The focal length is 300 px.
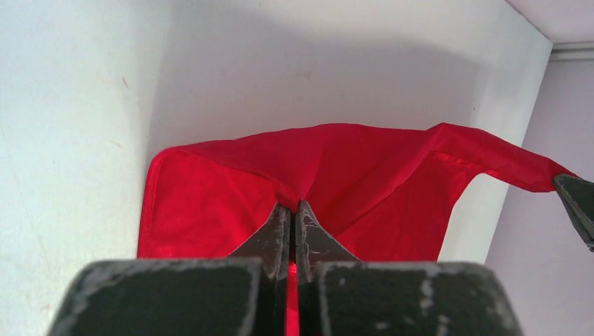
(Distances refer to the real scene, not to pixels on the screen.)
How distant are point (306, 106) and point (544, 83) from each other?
0.627 m

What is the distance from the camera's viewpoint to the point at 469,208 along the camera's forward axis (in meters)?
0.549

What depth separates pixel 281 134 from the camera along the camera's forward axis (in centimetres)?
27.4

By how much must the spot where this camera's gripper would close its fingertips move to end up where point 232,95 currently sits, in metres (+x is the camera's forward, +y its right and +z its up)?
(0.090, -0.051, 0.077)

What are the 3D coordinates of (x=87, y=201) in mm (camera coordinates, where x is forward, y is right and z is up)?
(200, -142, -21)

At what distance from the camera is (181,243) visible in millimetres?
236

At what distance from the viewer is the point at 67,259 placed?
0.663ft

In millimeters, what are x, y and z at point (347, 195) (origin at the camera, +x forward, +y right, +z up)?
(286, 46, -25)

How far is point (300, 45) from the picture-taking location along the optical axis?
26.2 cm

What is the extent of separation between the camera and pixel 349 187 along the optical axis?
0.288 metres

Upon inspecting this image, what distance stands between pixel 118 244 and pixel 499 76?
573 mm

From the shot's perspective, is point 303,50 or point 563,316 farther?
point 563,316

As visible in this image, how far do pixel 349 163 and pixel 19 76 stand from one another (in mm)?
242

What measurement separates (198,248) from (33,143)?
0.417 feet

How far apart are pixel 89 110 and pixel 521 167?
38.7 centimetres

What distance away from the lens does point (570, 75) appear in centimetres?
59.6

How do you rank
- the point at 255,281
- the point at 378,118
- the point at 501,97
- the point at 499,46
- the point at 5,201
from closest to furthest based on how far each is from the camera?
the point at 255,281 → the point at 5,201 → the point at 378,118 → the point at 499,46 → the point at 501,97

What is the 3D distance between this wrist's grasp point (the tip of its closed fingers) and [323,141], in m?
0.146

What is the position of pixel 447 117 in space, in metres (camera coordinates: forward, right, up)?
(0.428, 0.212, 0.075)

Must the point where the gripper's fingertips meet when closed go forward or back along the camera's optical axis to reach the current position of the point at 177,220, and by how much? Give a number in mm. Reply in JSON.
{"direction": "forward", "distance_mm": 81}

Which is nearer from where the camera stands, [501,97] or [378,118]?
[378,118]

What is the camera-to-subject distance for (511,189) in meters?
0.668

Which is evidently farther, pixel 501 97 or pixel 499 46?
pixel 501 97

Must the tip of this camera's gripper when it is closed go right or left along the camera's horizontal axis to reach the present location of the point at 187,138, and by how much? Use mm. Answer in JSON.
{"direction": "left", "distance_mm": 83}

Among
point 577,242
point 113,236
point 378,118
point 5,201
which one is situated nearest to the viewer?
point 5,201

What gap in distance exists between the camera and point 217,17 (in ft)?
0.714

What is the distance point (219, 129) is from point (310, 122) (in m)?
0.091
